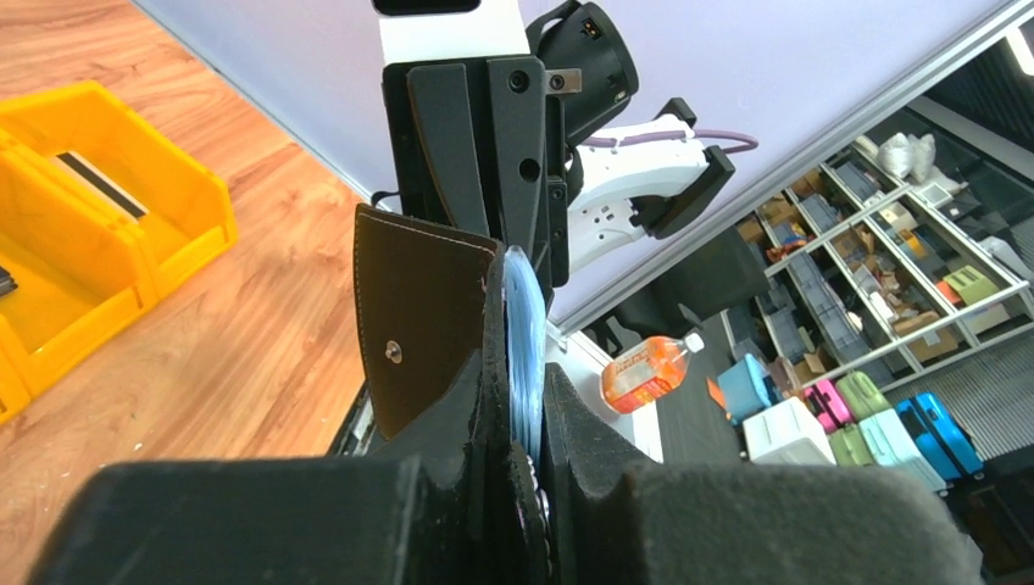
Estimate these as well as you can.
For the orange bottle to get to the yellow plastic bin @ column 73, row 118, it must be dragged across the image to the left.
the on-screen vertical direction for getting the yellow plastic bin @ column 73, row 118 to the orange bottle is down
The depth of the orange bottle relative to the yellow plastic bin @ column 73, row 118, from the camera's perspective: farther.
